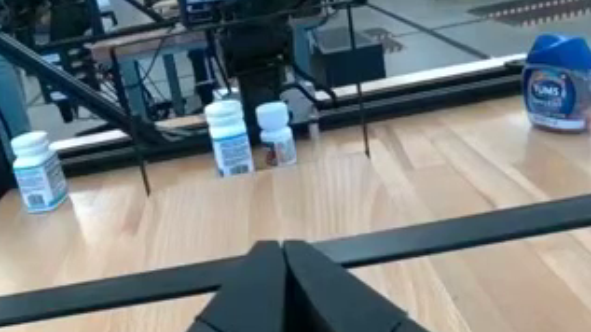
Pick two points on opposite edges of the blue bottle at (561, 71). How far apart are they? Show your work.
Physical size ≈ 9.5 cm
Edge pixels: (561, 36), (561, 131)
Size in pixels = 131 - 36 = 95 px
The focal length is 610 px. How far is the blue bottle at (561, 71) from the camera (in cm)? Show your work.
Distance = focal length × physical size / size in pixels = 610 × 9.5 / 95 = 61.0 cm
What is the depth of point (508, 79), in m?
0.753
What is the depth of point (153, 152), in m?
0.778
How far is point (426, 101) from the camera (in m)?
0.757
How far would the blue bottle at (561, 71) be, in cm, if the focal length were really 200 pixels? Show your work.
Distance = focal length × physical size / size in pixels = 200 × 9.5 / 95 = 20.0 cm
